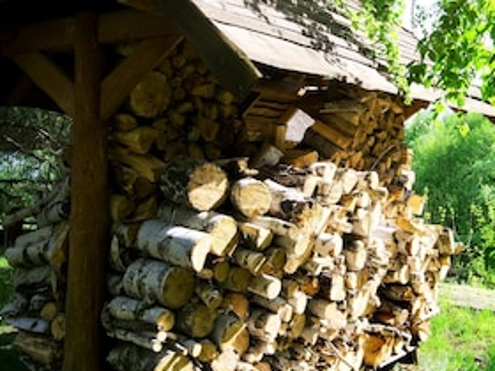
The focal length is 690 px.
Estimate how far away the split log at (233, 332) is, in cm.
469.1
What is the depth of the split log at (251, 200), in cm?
484.8
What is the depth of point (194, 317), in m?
4.539
